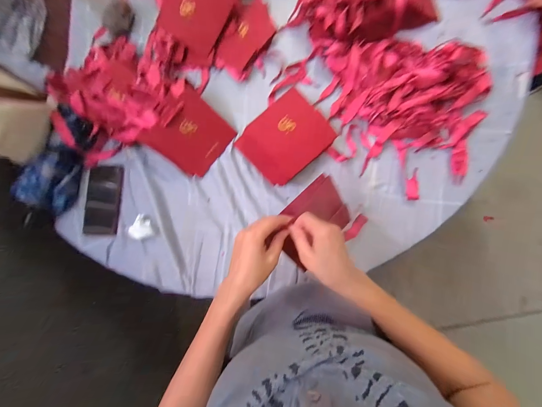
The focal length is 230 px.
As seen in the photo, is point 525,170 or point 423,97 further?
point 525,170

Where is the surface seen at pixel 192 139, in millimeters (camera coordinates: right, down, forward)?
(-174, -141, 507)

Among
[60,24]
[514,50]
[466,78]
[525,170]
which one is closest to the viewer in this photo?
[466,78]

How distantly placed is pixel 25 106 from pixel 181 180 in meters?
0.344

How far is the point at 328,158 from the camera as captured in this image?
0.511m

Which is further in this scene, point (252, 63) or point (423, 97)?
point (252, 63)

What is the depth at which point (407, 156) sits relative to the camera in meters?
0.497

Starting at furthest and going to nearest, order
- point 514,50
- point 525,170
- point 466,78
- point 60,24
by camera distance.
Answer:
1. point 525,170
2. point 60,24
3. point 514,50
4. point 466,78

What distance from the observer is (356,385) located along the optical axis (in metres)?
0.211

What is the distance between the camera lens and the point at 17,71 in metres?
0.602

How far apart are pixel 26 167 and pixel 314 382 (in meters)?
0.679

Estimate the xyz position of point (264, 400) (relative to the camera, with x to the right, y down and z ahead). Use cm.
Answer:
(-0.6, 17.6, 20.6)

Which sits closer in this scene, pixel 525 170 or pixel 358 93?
pixel 358 93

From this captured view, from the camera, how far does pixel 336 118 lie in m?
0.519

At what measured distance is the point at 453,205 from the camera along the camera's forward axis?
18.70 inches

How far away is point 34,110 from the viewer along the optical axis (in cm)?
50.5

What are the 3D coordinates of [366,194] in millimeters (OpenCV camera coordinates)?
(209, -21, 503)

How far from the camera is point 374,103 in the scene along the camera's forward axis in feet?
1.628

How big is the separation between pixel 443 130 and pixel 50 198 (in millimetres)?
870

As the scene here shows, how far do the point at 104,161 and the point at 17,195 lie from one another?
16.7 cm

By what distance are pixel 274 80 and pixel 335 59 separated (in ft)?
0.468

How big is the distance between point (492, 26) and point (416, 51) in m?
0.218

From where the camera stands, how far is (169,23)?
530mm
